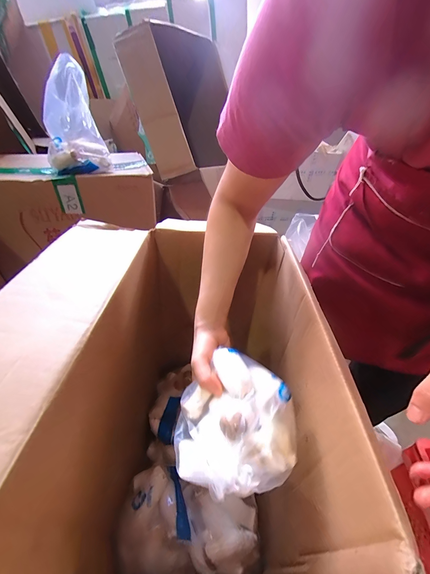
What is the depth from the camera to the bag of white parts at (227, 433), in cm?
30.0
